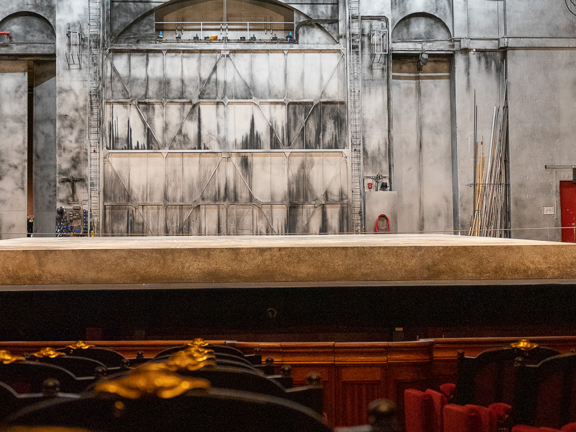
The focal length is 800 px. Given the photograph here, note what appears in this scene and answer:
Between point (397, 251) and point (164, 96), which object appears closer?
point (397, 251)

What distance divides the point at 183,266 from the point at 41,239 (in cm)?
529

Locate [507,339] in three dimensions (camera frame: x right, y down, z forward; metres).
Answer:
(1.30, 0.73, 4.84)

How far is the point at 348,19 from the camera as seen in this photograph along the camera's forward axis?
2011cm

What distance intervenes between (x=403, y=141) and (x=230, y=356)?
18515 mm

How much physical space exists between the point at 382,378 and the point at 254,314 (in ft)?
7.99

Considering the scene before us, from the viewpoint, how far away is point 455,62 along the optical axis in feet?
67.9

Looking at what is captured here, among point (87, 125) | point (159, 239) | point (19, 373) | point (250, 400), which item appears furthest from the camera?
point (87, 125)

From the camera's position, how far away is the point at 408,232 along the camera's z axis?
20.5 m

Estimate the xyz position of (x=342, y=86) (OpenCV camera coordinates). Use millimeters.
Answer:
(1350, -3247, 20134)

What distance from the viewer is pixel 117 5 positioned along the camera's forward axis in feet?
65.8

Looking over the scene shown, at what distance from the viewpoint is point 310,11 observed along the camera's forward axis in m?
20.4

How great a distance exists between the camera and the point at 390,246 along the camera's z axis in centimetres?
798

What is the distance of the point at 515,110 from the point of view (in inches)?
806

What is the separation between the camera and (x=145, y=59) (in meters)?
19.8

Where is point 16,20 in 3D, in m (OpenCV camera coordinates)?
(-6.90, -4.96, 20.10)

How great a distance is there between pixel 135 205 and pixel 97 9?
496 cm

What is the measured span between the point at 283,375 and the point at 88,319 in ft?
15.0

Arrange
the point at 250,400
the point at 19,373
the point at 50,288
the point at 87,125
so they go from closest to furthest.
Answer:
1. the point at 250,400
2. the point at 19,373
3. the point at 50,288
4. the point at 87,125

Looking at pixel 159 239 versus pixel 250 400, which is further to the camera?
pixel 159 239

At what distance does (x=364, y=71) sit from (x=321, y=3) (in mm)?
2130

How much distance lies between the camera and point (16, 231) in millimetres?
20006

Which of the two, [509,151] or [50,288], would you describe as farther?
[509,151]
